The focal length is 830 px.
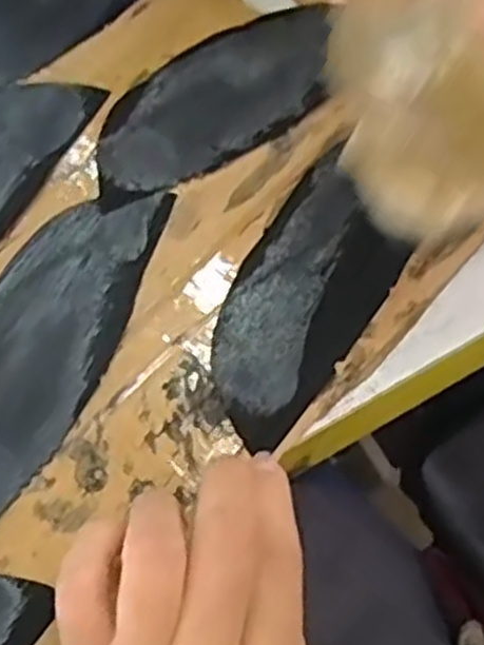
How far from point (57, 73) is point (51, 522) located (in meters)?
0.17

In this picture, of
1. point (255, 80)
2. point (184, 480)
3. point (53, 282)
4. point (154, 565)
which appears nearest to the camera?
point (154, 565)

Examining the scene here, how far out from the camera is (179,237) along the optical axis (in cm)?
29.9

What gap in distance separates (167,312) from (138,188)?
0.164 ft

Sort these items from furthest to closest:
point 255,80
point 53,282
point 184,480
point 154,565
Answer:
1. point 255,80
2. point 53,282
3. point 184,480
4. point 154,565

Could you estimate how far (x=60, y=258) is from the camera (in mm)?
292

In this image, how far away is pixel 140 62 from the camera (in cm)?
33.2

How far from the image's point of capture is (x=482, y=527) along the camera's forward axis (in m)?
0.44

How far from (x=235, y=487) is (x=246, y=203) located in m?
0.12

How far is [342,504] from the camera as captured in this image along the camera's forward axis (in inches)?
17.41

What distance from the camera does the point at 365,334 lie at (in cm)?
28.5

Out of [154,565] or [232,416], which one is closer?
[154,565]

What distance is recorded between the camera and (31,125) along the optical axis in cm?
31.7

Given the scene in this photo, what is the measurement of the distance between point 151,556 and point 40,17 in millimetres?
230

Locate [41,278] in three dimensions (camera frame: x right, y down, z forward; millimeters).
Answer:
(-69, -15, 289)

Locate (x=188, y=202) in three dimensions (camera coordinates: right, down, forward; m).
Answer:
(-0.020, -0.041, 0.305)

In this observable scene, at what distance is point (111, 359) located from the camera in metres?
0.28

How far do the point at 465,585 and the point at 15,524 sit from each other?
10.58 inches

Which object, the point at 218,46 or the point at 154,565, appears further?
the point at 218,46

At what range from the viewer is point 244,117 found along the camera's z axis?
32.1 cm

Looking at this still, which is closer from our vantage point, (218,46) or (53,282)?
(53,282)

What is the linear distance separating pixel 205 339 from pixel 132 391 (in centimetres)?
3.0

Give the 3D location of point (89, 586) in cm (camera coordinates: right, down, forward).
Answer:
(-4.1, 7.1, 21.5)
